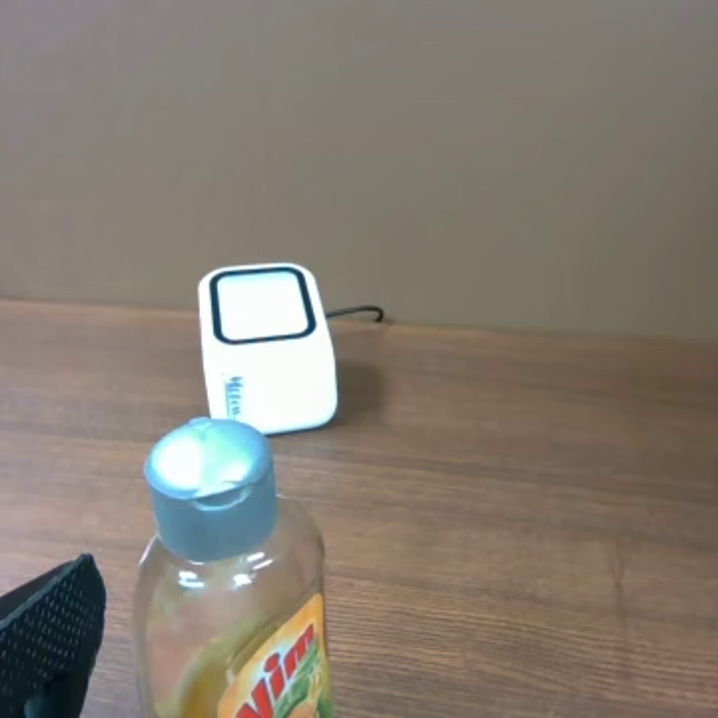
Towing the yellow bottle at column 228, row 601 and the white scanner away from the lens together, is the yellow bottle at column 228, row 601 the trailing one?
A. no
B. yes
Answer:
B
A list sorted from nearest to farthest from the camera puts the white scanner before the yellow bottle at column 228, row 601. Is that order wrong or correct?
A. correct
B. wrong
Answer:
B
If this image were displayed mirrored, would the yellow bottle at column 228, row 601 show up on the right or left half?
A. right
B. left
Answer:
A
To move the yellow bottle at column 228, row 601 off the picture by the shortest route, should it be slid right or left?
A. left
B. right
Answer:
A
